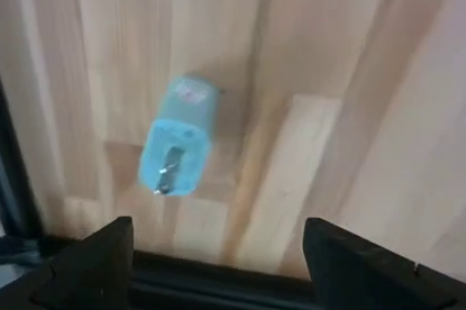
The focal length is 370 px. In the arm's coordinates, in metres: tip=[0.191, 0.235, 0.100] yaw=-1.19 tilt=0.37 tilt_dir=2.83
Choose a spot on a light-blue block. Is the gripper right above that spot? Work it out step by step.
Light-blue block: pixel (179, 138)
Going straight down, the gripper lands at: (254, 95)
Error right in the picture ≈ -0.028 m
Error up in the picture ≈ -0.004 m
Picture right, in the arm's axes = (cos(yaw), sin(yaw)) = (cos(-1.19), sin(-1.19)) = (0.372, -0.928)
Picture up, in the arm's axes = (-sin(yaw), cos(yaw)) = (0.928, 0.372)
Move = error right × picture right + error up × picture up = -0.028 × (0.372, -0.928) + (-0.004) × (0.928, 0.372) = (-0.014, 0.024) m
Goal = tip + move = (0.191, 0.235) + (-0.014, 0.024) = (0.177, 0.259) m
Distance to move = √((-0.014)² + 0.024²) = 0.028 m
Lined up (within 0.02 m)? 0.028 ≥ 0.02, so no
